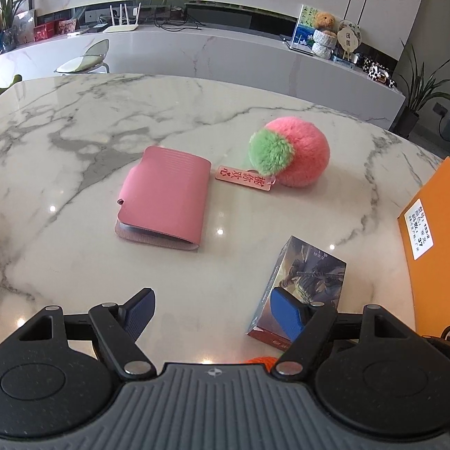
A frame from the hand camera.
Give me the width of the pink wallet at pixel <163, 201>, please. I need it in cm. 7.7 cm
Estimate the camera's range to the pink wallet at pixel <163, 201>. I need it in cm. 21.2 cm
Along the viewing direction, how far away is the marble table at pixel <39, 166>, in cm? 25.1 cm
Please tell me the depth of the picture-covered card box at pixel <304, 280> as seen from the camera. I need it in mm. 183 mm
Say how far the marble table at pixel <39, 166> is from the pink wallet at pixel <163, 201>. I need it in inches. 7.0 in
